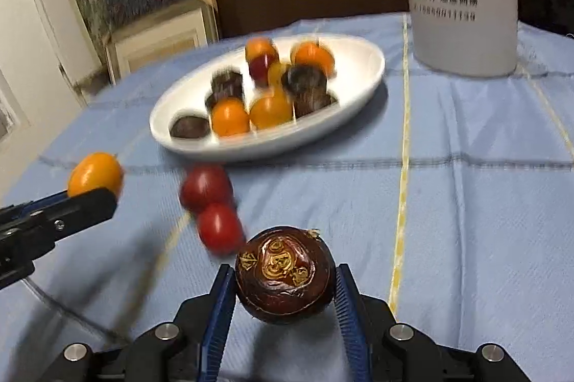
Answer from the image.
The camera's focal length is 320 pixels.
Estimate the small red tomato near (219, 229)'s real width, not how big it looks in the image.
0.027 m.
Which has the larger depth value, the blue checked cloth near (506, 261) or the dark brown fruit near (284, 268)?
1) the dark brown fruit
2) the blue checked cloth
2
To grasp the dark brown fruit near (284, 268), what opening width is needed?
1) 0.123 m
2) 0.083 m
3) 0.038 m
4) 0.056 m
3
